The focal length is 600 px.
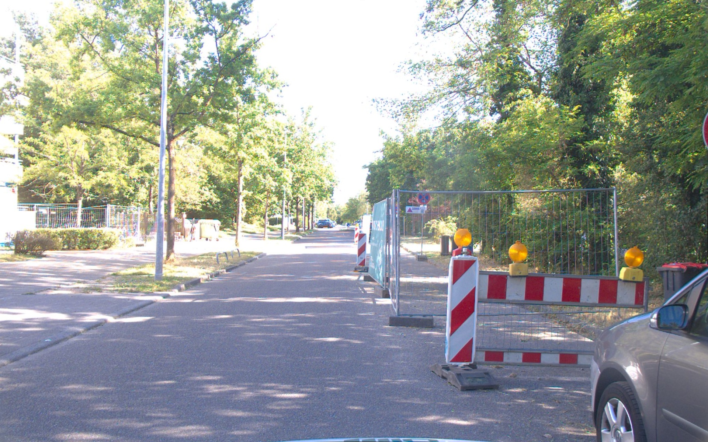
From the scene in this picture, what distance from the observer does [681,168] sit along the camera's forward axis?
864 centimetres

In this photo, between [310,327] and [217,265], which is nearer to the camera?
[310,327]

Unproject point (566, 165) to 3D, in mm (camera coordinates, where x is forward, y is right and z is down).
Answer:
(13289, 4611, -1108)

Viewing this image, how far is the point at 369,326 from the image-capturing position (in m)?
8.84

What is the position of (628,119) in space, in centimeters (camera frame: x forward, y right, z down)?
(1010, 457, -158)

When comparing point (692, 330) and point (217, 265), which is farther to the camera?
point (217, 265)

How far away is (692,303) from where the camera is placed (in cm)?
303

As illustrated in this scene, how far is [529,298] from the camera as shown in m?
6.16

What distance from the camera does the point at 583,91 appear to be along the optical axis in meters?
14.7

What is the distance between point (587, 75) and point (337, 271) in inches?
484

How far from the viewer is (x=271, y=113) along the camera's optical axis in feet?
106

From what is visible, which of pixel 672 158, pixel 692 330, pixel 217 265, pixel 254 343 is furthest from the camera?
pixel 217 265

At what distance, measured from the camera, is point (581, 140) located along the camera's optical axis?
14.3m

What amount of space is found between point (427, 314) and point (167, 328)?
155 inches

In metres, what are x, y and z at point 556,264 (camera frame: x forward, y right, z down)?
(15.27, 5.06, 1.16)

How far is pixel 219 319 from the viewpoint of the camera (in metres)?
9.64

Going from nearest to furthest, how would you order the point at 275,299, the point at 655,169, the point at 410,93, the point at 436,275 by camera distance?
the point at 655,169
the point at 275,299
the point at 436,275
the point at 410,93

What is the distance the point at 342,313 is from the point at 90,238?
1940cm

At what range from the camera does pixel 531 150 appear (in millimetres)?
14142

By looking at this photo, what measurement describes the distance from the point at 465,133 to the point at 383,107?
18.2ft

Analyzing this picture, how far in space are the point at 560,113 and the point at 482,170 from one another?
2347 millimetres

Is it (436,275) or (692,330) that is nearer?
(692,330)

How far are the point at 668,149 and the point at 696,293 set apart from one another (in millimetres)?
6184
